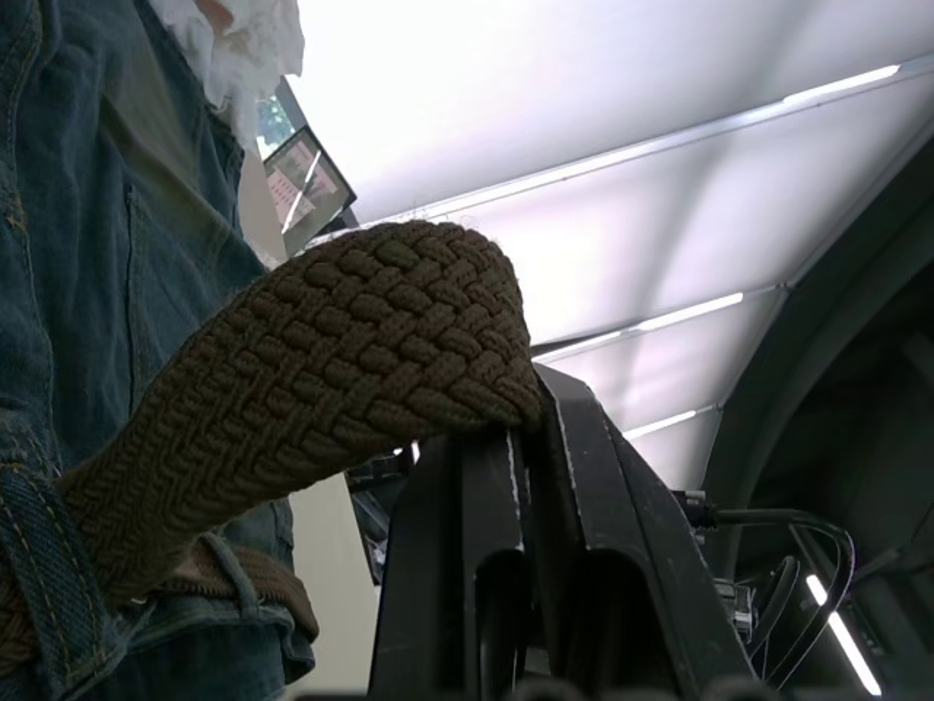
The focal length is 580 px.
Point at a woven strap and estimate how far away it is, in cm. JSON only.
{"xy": [384, 339], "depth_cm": 7.3}
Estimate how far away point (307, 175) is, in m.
0.958
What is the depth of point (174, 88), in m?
0.440
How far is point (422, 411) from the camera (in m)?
0.071
